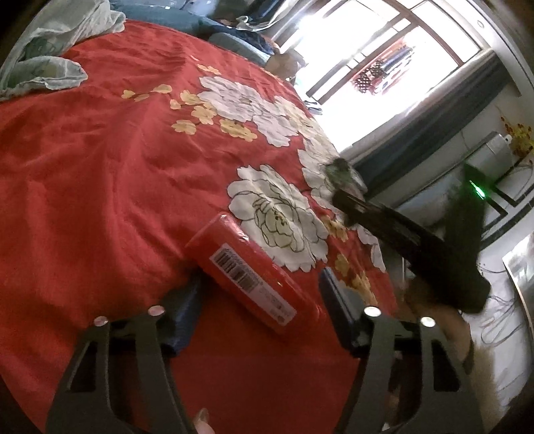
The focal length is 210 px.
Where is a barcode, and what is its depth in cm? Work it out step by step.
Position in the image: (236, 270)
Edges: (219, 251), (254, 288)
Size in pixels = √((254 - 219)² + (288 - 251)²) = 51 px
True size ≈ 2.6 cm
Distance = focal length × true size / size in pixels = 210 × 2.6 / 51 = 10.7 cm
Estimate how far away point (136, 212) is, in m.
0.097
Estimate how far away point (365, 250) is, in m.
0.256
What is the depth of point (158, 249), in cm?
9.8
